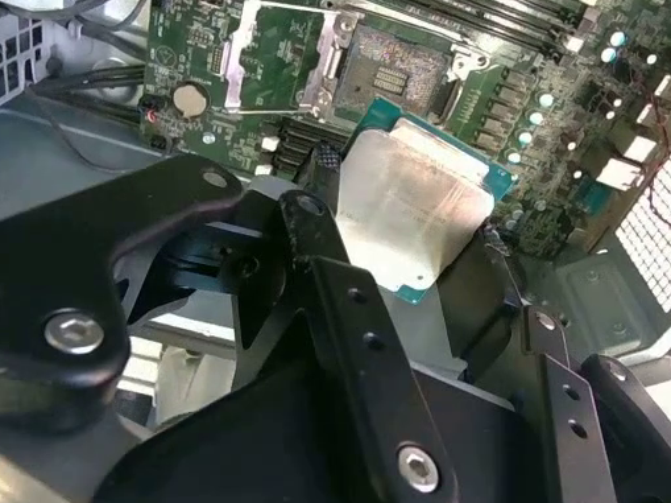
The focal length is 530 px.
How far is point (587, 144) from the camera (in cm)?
33.6
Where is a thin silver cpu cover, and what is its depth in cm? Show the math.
Location: (415, 200)
Opposite edges: (342, 173), (466, 243)
Size in the image = √((466 − 342)² + (243 − 173)²) = 142 px
Real size ≈ 4.1 cm
Depth = focal length × real size / size in the image = 530 × 4.1 / 142 = 15.3 cm
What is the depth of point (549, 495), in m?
0.070
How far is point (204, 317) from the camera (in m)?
0.235
